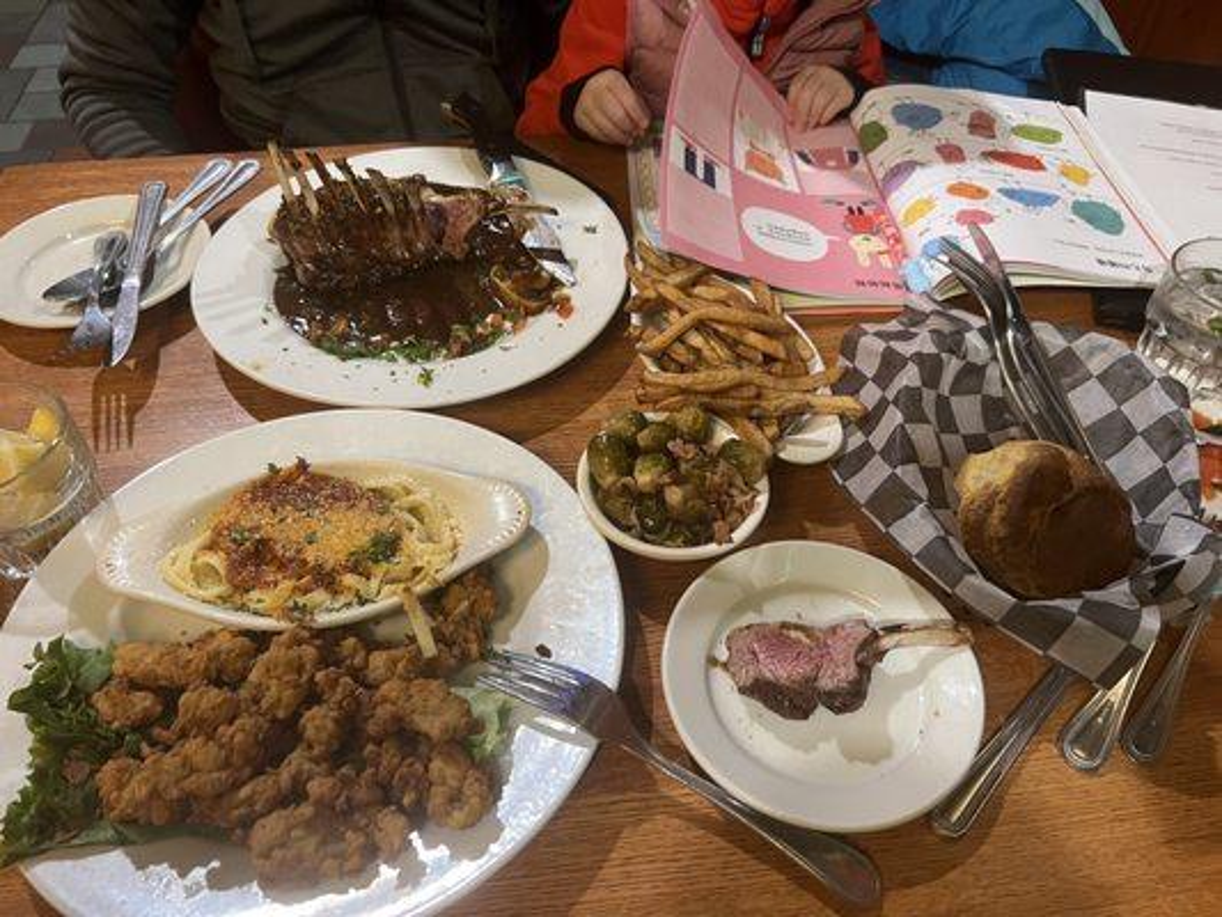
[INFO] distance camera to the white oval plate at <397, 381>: 25.9 inches.
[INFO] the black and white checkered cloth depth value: 23.9 inches.
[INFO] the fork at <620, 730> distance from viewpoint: 19.2 inches.
